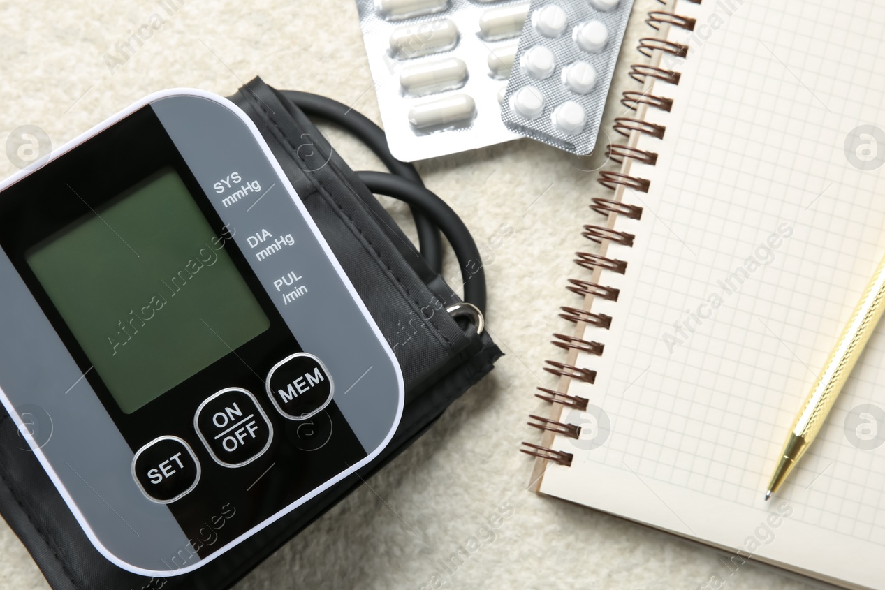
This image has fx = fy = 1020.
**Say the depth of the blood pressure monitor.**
around 271 millimeters

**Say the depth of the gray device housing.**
around 271 millimeters

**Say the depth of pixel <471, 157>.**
around 337 millimeters

